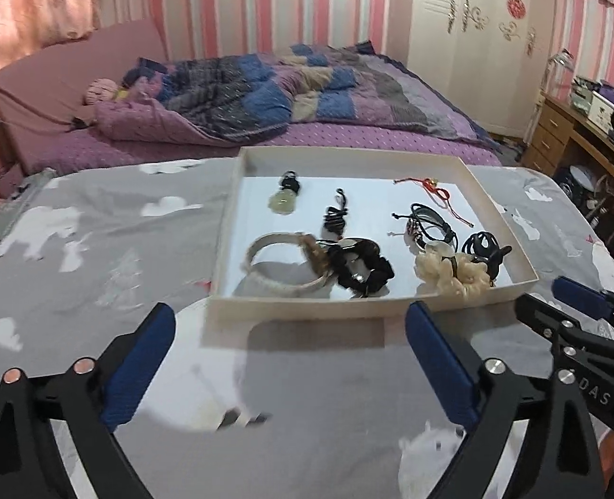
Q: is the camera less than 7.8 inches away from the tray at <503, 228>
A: no
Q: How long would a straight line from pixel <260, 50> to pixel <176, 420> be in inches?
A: 114.4
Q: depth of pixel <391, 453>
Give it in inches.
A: 6.9
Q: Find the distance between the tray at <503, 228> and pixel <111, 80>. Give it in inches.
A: 82.2
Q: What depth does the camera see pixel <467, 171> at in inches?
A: 15.4
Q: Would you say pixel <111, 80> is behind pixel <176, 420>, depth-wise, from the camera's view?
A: yes
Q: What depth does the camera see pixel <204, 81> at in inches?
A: 54.3
